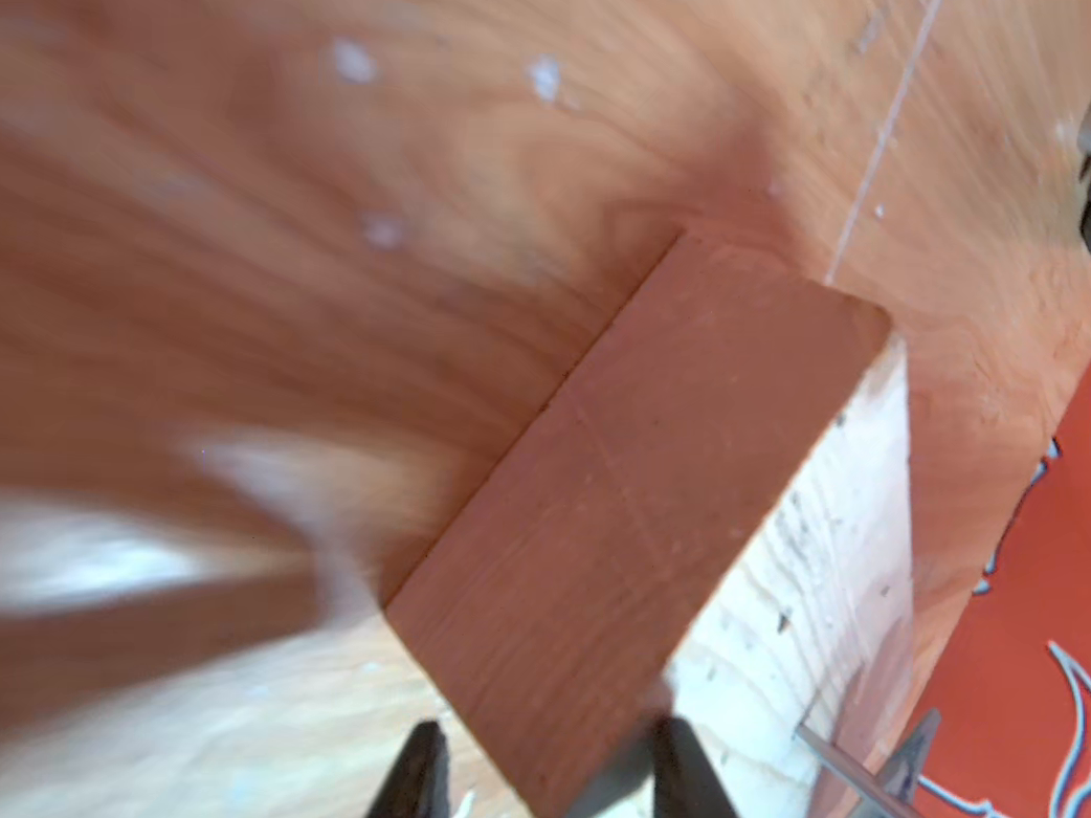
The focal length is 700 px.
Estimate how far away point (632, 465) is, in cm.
10.4
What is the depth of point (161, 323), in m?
0.070
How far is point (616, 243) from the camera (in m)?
0.113
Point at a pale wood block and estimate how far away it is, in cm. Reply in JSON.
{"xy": [672, 558], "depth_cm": 9.5}
